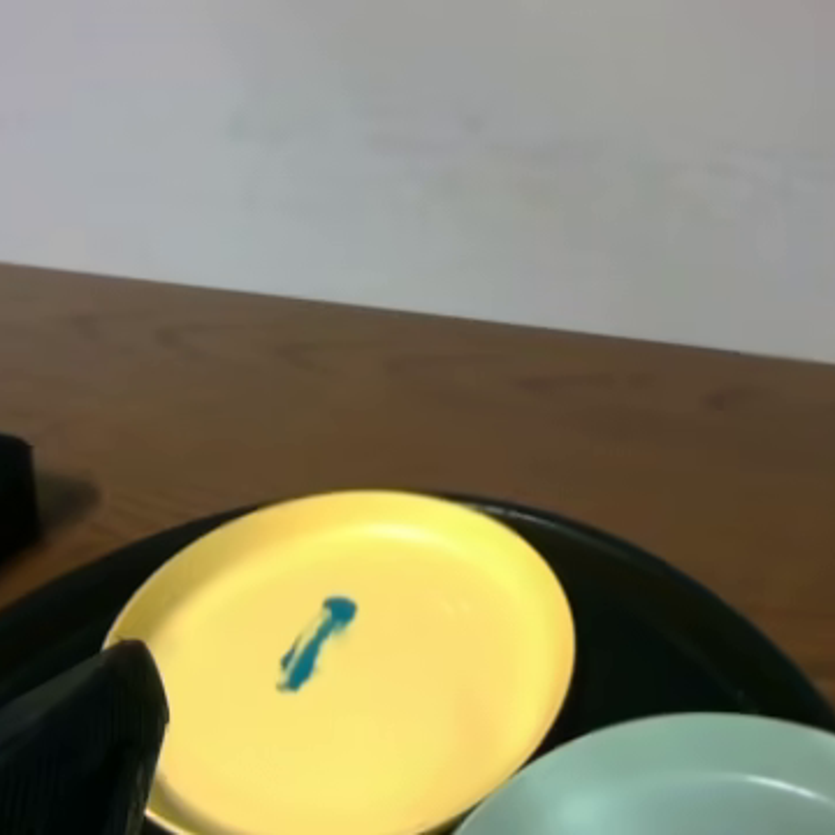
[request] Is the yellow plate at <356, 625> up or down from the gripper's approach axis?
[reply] down
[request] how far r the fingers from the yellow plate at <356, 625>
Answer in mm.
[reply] 253 mm
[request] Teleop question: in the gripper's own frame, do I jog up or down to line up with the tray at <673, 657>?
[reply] down
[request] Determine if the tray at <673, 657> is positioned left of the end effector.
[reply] no
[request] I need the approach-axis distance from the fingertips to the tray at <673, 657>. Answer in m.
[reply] 0.177 m
